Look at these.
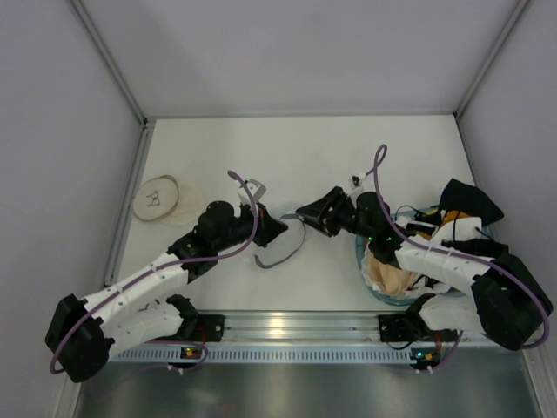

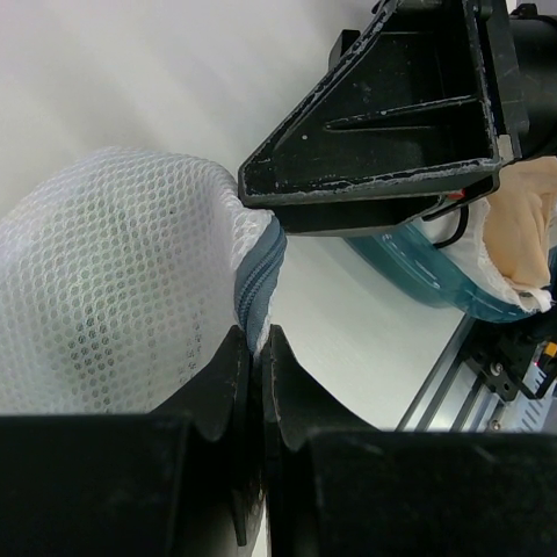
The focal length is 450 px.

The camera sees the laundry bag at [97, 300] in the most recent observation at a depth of 16.8 cm.
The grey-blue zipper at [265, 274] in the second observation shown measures 1.2 cm across.
